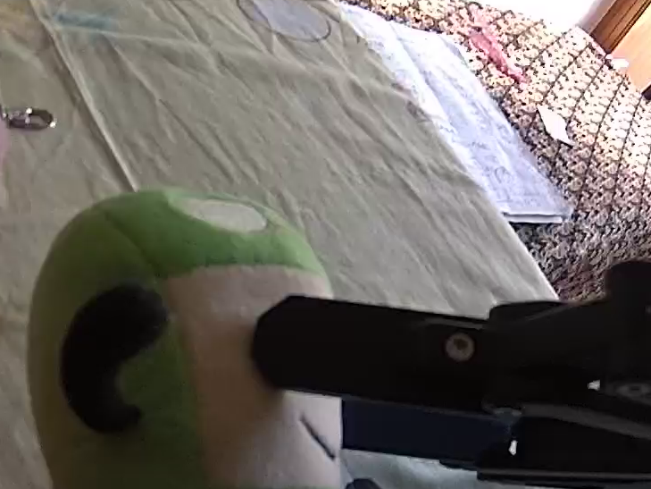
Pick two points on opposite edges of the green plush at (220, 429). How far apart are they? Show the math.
True size ≈ 5.8 cm
Endpoints: (39, 437), (340, 425)
Size in pixels = √((340 - 39)² + (437 - 425)²) = 301 px
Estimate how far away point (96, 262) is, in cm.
12.0
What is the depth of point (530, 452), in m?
0.166
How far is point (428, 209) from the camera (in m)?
0.344
